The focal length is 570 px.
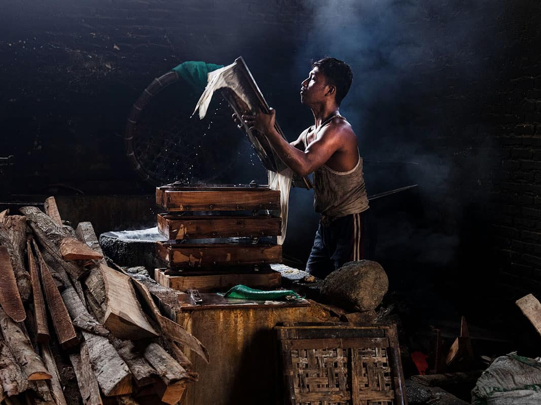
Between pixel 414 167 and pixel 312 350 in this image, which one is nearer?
pixel 312 350

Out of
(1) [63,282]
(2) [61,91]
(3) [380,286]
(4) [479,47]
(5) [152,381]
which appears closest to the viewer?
(5) [152,381]

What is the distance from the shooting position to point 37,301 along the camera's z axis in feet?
9.35

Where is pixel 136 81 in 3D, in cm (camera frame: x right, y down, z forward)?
(-194, -175, 822)

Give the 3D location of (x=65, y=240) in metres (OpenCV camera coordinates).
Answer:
(-1.18, 0.22, 3.25)

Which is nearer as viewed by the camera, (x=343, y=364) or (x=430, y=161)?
(x=343, y=364)

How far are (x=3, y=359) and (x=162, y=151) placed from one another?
581cm

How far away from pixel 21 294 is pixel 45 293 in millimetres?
120

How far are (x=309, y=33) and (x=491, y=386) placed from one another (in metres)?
6.41

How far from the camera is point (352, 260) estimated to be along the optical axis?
4328mm

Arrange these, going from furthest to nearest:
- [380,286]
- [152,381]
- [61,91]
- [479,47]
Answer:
[61,91] → [479,47] → [380,286] → [152,381]

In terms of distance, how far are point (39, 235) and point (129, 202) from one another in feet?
13.8

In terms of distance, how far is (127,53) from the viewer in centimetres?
815

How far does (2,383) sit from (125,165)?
6190 mm

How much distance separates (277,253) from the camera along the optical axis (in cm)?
376

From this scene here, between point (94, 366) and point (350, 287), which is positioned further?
point (350, 287)

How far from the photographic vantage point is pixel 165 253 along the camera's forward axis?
12.0ft

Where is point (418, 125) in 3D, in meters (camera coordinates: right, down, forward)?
(2.02, -1.06, 7.83)

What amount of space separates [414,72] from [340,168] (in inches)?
160

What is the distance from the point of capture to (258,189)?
374cm

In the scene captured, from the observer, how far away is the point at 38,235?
12.0ft

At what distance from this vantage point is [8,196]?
5816mm

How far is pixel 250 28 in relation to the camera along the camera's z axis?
343 inches
